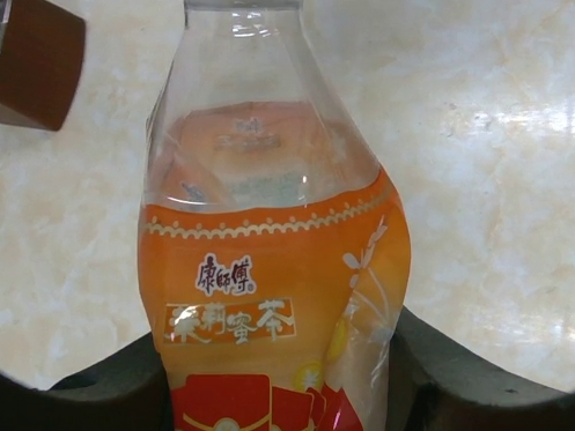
Determine whether the spot at 4,73 or the spot at 404,379 is closer to the camera. The spot at 404,379
Check: the spot at 98,245 nearer than 60cm to camera? Answer yes or no. Yes
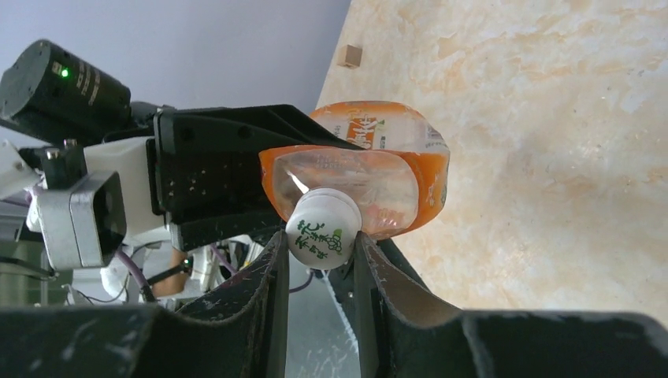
Determine whether the spot at 369,85 or the spot at 213,116 is closer to the camera. The spot at 213,116
Check: the spot at 484,121 nearer than 20cm to camera? Answer yes or no. No
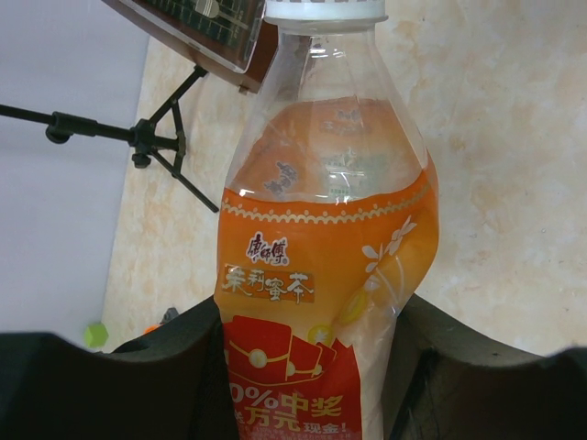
Determine whether the spot at 442,239 or the spot at 54,181 is closer to the camera. The spot at 442,239
Check: the spot at 171,74 nearer than 100cm to camera? Answer yes or no. Yes
